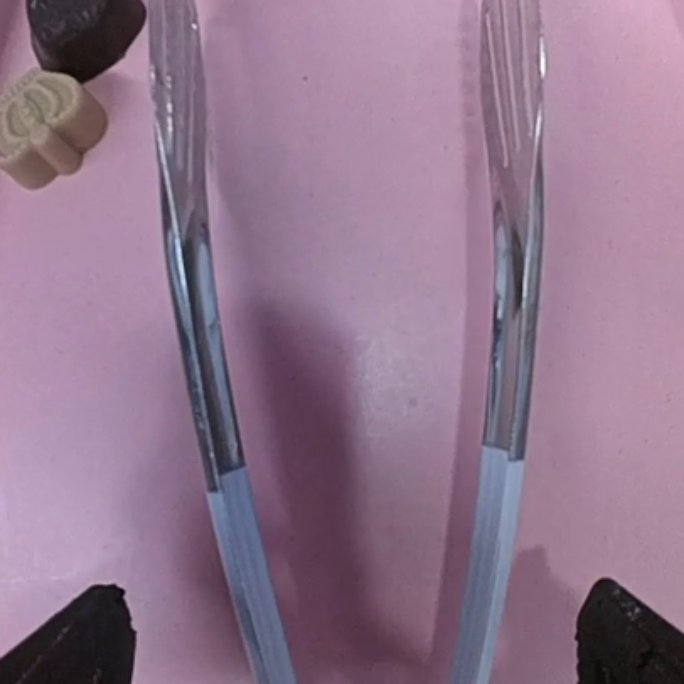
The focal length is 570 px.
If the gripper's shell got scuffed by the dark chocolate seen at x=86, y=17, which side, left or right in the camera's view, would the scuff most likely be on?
left
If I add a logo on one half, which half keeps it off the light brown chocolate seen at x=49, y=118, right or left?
right
